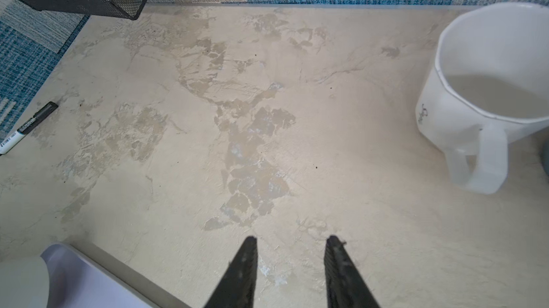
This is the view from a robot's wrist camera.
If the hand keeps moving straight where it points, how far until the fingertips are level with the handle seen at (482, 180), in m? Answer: 0.044m
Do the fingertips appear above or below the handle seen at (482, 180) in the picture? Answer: Below
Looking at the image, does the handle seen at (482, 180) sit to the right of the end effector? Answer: Yes
